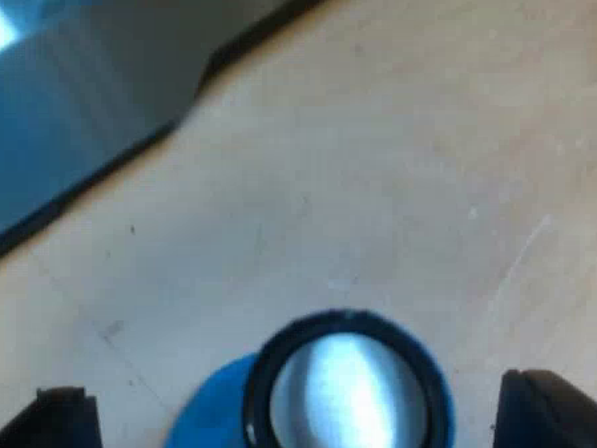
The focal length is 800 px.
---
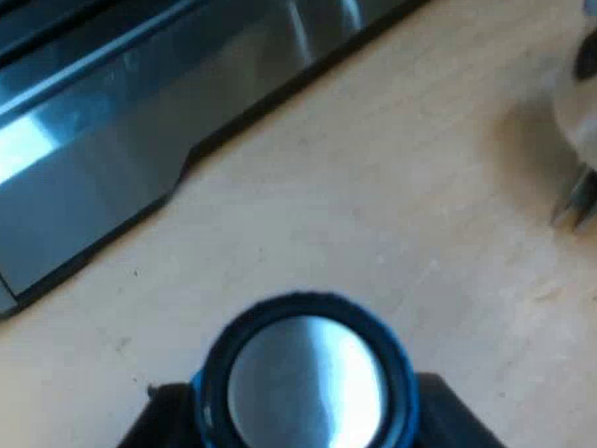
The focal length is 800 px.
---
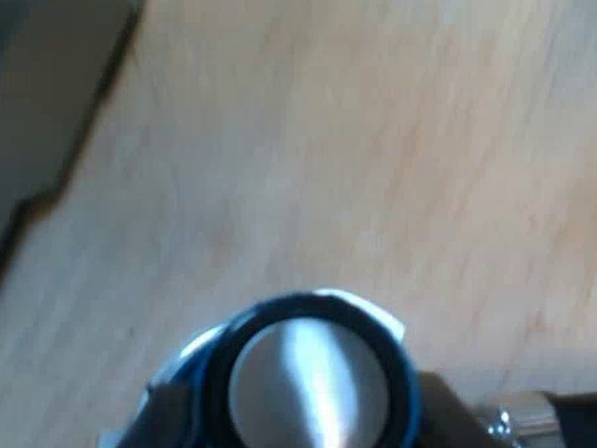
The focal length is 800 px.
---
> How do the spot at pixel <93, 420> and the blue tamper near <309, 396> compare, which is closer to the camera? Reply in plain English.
That's the blue tamper near <309, 396>.
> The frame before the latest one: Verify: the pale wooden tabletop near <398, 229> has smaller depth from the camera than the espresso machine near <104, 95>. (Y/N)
N
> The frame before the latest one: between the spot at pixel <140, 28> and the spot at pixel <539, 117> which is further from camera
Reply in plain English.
the spot at pixel <539, 117>
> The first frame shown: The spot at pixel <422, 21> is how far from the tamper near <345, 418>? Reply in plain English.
About 5.6 inches.
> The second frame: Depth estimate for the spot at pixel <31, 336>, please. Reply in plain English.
Roughly 9.2 inches.
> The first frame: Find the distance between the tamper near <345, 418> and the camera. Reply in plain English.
Estimated at 3.6 inches.
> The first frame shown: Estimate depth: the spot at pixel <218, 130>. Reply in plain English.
Roughly 7.4 inches from the viewpoint.
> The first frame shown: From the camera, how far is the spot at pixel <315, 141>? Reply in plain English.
The depth is 7.5 inches.
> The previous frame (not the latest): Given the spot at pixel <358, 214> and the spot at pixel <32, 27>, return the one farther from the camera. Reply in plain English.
The spot at pixel <358, 214> is more distant.
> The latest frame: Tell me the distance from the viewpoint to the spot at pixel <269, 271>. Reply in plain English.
Roughly 8.5 inches from the viewpoint.
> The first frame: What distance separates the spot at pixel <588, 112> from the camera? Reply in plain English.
7.9 inches, roughly.
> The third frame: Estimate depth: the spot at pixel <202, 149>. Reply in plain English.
Approximately 9.1 inches.
